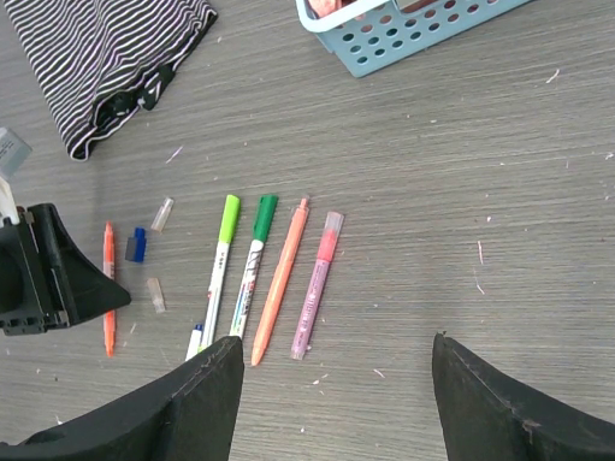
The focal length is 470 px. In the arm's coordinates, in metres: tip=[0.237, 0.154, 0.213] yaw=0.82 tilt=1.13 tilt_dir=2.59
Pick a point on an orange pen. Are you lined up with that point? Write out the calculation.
Orange pen: pixel (300, 218)
Where the gripper would land, going straight down: (449, 368)
Error right in the image ≈ -0.113 m
Error up in the image ≈ 0.122 m
Image right, in the arm's axes = (cos(yaw), sin(yaw)) = (cos(0.82), sin(0.82)) = (0.682, 0.731)
Image up, in the arm's axes = (-sin(yaw), cos(yaw)) = (-0.731, 0.682)
Move = error right × image right + error up × image up = -0.113 × (0.682, 0.731) + 0.122 × (-0.731, 0.682) = (-0.166, 0.001) m
New position = tip + move = (0.237, 0.154) + (-0.166, 0.001) = (0.071, 0.155) m
Length of the move = √((-0.166)² + 0.001²) = 0.166 m
Lined up (within 0.02 m)? 0.166 ≥ 0.02, so no
